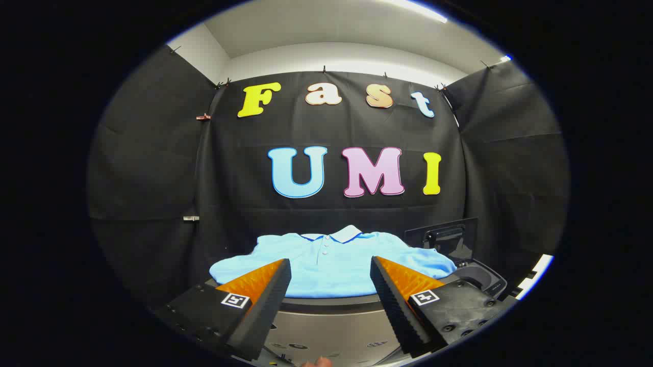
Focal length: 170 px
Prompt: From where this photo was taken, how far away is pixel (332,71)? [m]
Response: 1.05 m

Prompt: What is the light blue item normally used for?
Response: wearing on the upper body

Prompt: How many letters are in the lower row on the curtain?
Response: three letters

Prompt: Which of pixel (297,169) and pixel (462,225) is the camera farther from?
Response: Pixel (297,169)

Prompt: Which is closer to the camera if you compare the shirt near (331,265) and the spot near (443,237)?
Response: The shirt

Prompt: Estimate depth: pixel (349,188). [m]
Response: 1.01 m

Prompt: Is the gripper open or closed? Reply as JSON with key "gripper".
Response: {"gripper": "open"}

